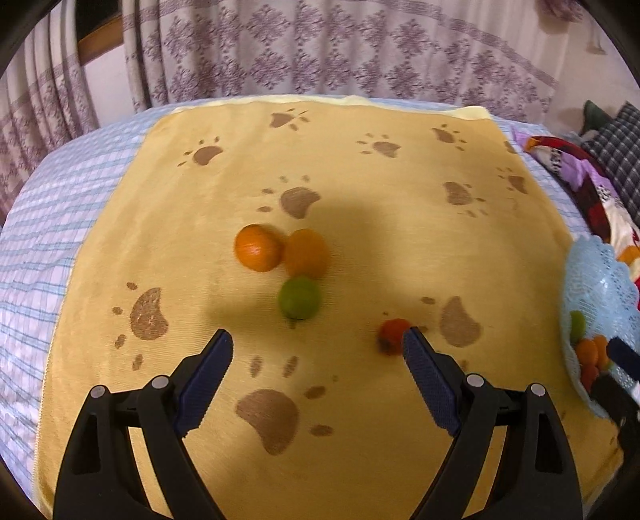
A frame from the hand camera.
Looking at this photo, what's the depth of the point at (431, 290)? about 18.8 cm
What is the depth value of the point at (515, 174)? about 28.9 cm
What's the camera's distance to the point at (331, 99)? about 36.6 cm
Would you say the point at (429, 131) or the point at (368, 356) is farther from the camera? the point at (429, 131)
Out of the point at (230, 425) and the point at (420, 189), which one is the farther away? the point at (420, 189)
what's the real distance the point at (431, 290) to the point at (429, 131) about 29.4 cm
